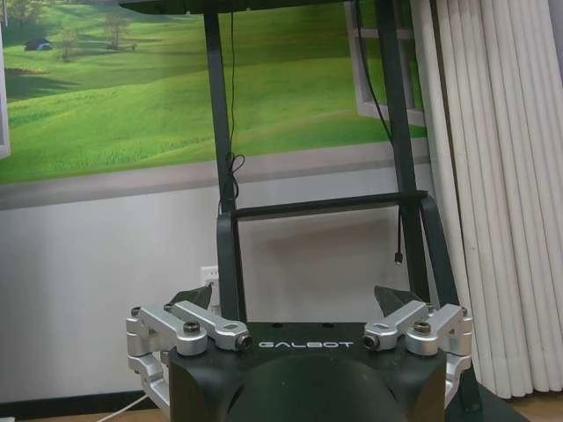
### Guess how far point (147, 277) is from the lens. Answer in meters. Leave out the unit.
1.121

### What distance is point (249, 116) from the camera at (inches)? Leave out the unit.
44.6

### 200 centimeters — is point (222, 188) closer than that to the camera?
yes

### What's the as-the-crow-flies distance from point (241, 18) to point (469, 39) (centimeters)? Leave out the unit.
70.8

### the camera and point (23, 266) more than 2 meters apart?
no

